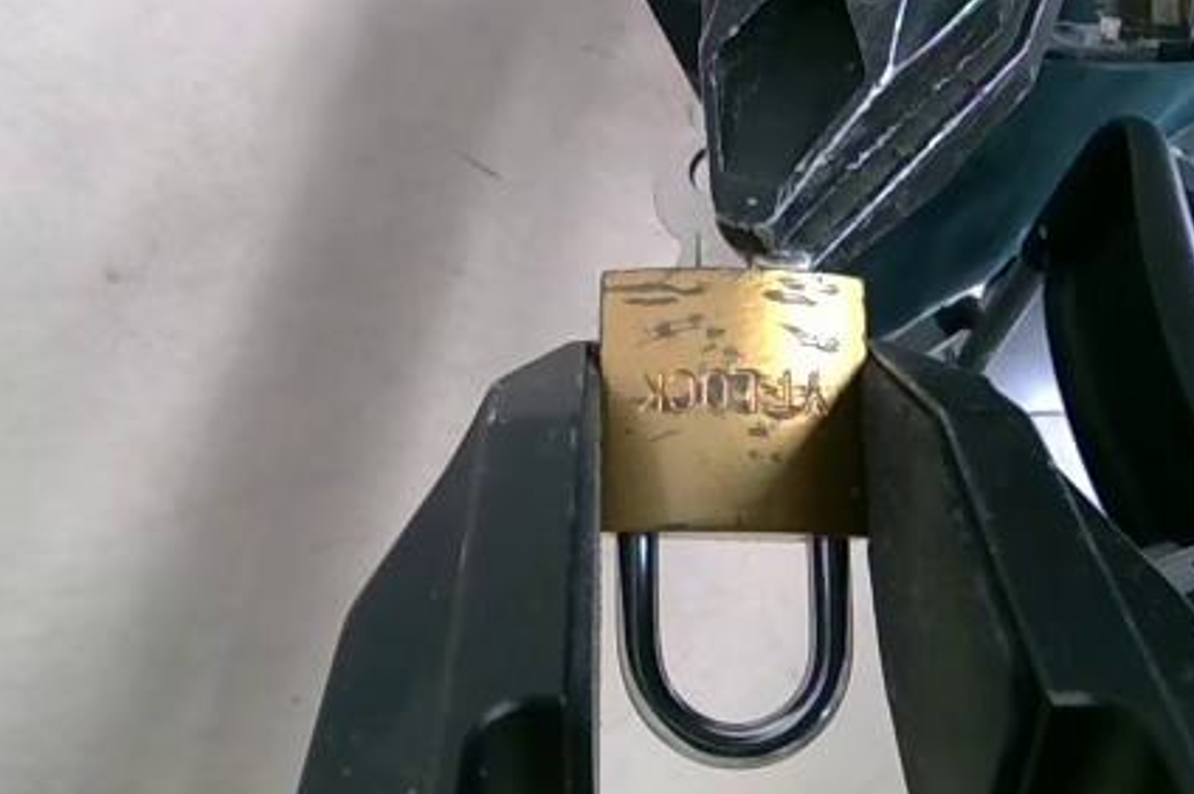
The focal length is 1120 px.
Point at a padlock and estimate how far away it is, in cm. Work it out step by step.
Position in the image: (727, 364)
Opposite edges: (733, 271), (733, 764)
Apparent size = 764 − 271 = 493 px
Actual size ≈ 4.1 cm
Distance from the camera = focal length × actual size ÷ apparent size = 1120 × 4.1 ÷ 493 = 9.3 cm
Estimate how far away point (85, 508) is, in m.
0.178
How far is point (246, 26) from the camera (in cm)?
25.2
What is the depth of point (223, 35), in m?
0.247
